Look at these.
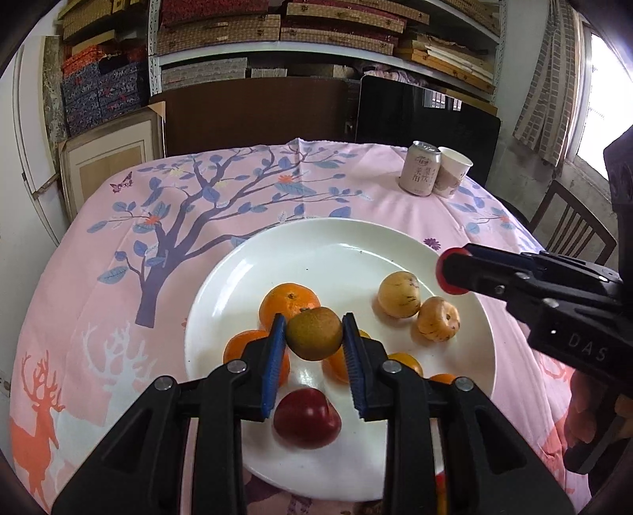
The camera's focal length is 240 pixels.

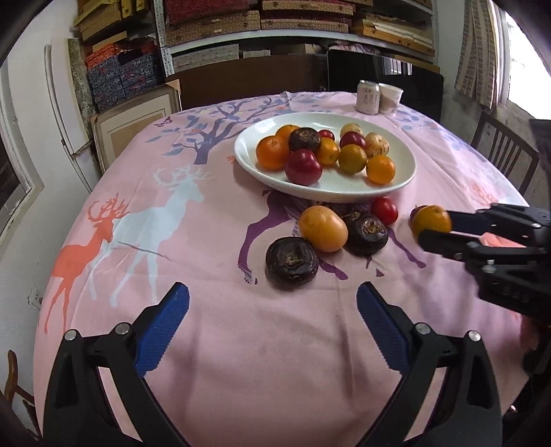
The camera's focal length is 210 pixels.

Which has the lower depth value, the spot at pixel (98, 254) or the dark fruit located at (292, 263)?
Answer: dark fruit located at (292, 263)
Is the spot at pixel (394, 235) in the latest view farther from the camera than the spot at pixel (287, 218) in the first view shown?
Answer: No.
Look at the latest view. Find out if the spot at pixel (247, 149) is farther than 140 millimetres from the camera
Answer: Yes.
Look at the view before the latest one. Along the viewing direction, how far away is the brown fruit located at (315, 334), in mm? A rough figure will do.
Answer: 110
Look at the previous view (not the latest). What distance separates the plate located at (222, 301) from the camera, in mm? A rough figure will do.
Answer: 190
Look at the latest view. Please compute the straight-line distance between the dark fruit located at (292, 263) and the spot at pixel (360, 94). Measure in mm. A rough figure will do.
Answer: 519
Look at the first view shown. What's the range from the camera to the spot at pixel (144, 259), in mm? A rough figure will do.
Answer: 242
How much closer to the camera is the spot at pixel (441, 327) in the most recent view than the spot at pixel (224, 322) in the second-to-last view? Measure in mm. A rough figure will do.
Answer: 66
